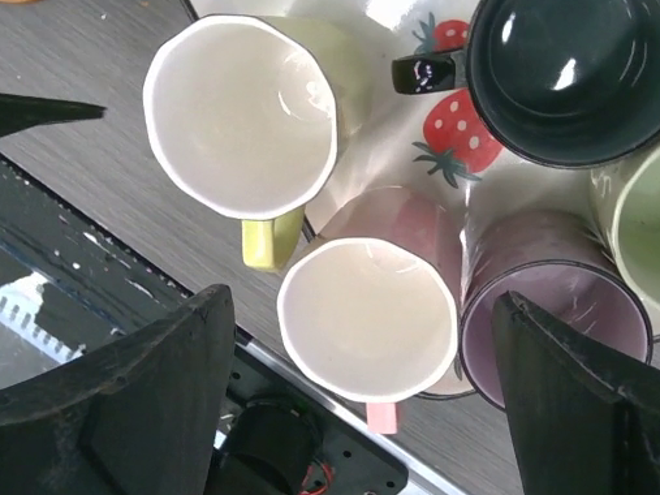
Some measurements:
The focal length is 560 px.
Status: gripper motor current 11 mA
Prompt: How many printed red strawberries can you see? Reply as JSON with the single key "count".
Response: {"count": 2}

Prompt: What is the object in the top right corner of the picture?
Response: A dark green mug

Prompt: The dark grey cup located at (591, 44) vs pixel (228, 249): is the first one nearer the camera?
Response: Yes.

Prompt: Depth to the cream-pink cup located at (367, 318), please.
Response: Depth: 0.266 m.

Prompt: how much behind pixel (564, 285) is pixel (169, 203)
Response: Around 0.132 m deeper.

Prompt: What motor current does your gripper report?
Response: 11 mA

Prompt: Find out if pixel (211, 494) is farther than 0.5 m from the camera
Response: No.

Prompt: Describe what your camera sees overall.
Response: Several glossy mugs in different colours are gathered on and around a white surface with a strawberry print, over a grey wood-grain tabletop. Dark gripper fingers reach in from the bottom of the view. Some black equipment is visible towards the lower left.

